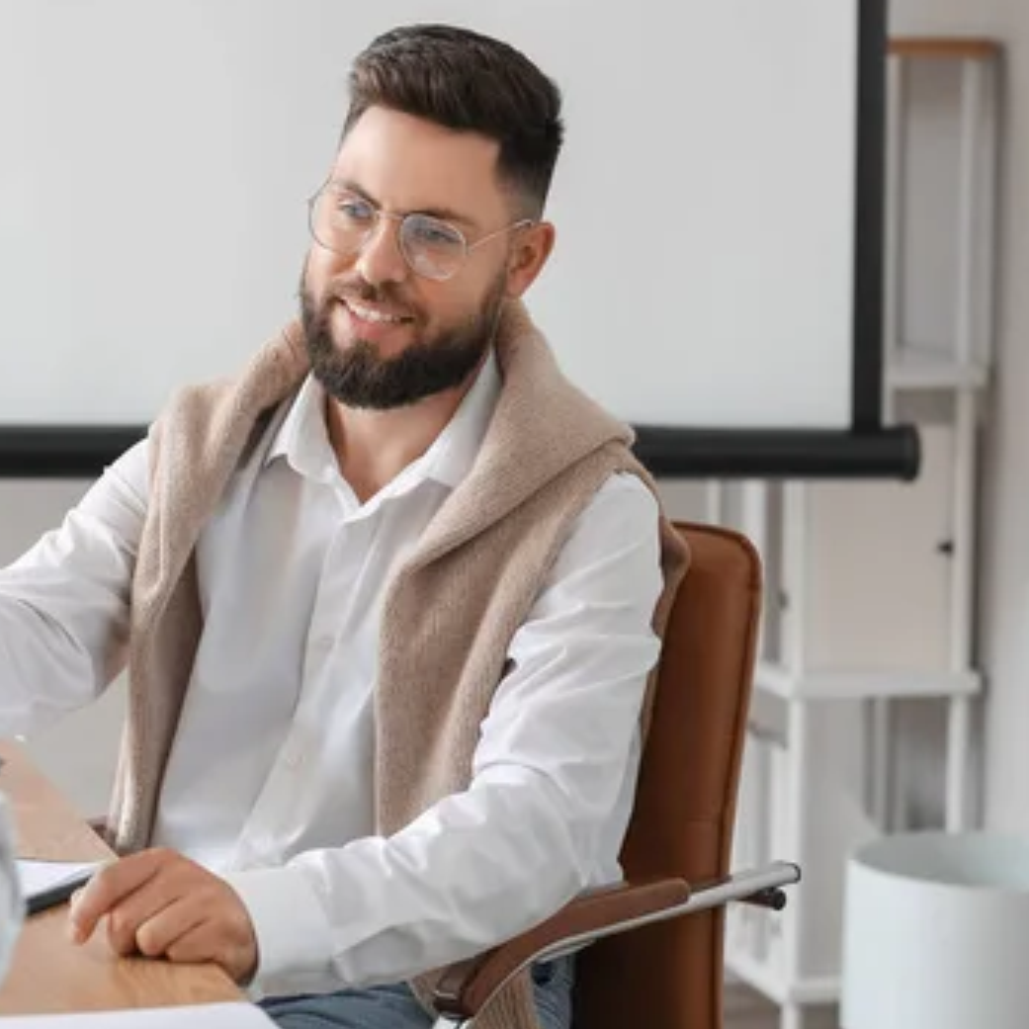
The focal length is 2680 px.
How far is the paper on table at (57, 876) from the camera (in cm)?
166.5
